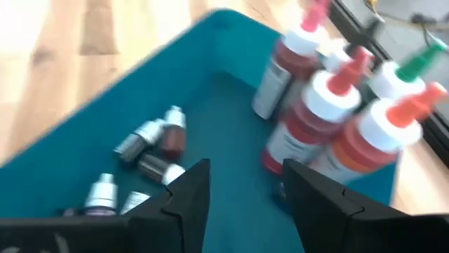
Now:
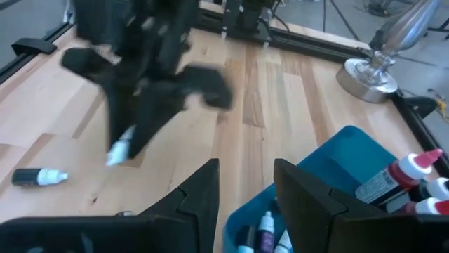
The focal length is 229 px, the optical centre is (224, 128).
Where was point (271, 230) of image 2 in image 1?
[106, 202]
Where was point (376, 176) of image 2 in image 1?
[265, 71]
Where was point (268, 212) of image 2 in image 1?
[105, 176]
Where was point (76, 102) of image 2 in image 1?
out of view
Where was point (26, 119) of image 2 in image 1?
out of view
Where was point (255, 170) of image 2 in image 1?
hidden
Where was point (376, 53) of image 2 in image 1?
out of view
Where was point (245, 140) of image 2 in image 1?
[82, 78]
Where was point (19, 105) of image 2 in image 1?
out of view
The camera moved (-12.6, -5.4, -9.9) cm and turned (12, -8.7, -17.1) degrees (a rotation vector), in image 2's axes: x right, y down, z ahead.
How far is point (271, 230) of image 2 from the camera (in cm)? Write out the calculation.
In image 1: (106, 202)
Lens distortion: small
Without the rotation = (106, 202) rotated by (-12, 8.7, 17.1) degrees = (117, 217)
Disparity in x = 117 - 271 = -154 px
Pixels from centre = 117 - 224 = -107 px
Depth = (focal length · move right - pixels from centre · move ahead) / disparity = (229 · (-12.6) - (-107) · (-9.9)) / (-154) = (-2885.4 - 1059.3) / (-154) = -3944.7 / (-154) = 25.6 cm
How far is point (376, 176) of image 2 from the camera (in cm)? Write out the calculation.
In image 1: (265, 71)
Lens distortion: small
Without the rotation = (265, 71) rotated by (-12, 8.7, 17.1) degrees = (309, 138)
Disparity in x = 309 - 376 = -67 px
Pixels from centre = 309 - 224 = 85 px
Depth = (focal length · move right - pixels from centre · move ahead) / disparity = (229 · (-12.6) - 85 · (-9.9)) / (-67) = (-2885.4 - (-841.5)) / (-67) = -2043.9 / (-67) = 30.5 cm
